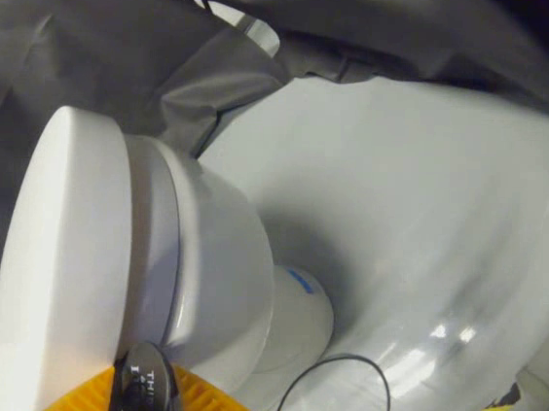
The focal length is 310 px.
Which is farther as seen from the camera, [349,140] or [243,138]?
[243,138]

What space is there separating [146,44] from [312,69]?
455 mm

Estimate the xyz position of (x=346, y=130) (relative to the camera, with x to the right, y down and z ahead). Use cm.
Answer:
(15.2, -16.6, 59.2)

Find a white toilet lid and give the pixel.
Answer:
(60, 271)

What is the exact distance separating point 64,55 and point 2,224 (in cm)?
62.0

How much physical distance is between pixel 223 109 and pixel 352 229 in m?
0.627

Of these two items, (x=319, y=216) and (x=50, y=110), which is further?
(x=50, y=110)

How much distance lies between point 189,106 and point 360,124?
551 mm

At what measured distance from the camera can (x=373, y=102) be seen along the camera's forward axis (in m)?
0.565

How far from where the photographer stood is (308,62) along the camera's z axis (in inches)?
27.90

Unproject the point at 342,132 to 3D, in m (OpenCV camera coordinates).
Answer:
(0.145, -0.163, 0.598)

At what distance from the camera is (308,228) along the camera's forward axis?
1.847 ft

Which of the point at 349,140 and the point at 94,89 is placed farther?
the point at 94,89

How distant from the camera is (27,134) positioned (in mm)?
653

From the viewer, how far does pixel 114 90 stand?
2.504 ft

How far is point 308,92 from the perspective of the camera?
2.353 ft

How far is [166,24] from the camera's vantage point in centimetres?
71.5

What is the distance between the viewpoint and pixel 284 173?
66.2 cm
